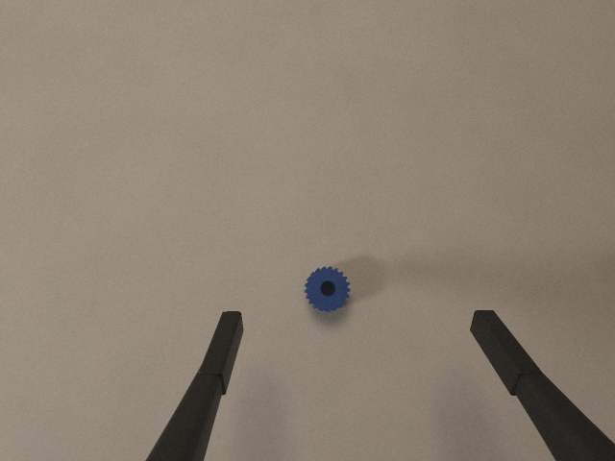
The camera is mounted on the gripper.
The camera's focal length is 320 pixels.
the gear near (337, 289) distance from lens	0.198 m.
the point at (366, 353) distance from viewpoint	0.207 m.
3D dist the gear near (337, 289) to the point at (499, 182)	0.152 m.
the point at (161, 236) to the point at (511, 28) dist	0.333 m.
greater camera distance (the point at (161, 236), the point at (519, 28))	The point at (519, 28).
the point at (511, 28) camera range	0.274 m.
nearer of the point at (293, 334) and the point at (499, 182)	The point at (293, 334).
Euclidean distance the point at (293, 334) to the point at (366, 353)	0.049 m.
